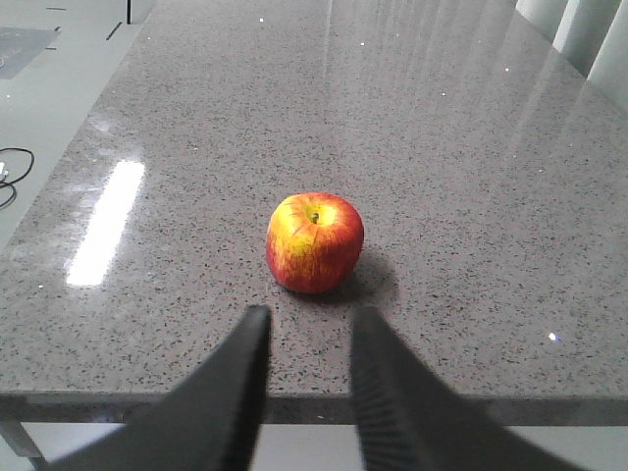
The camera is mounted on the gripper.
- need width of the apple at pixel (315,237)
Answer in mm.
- 70 millimetres.
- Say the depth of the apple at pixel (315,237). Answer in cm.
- 32 centimetres.
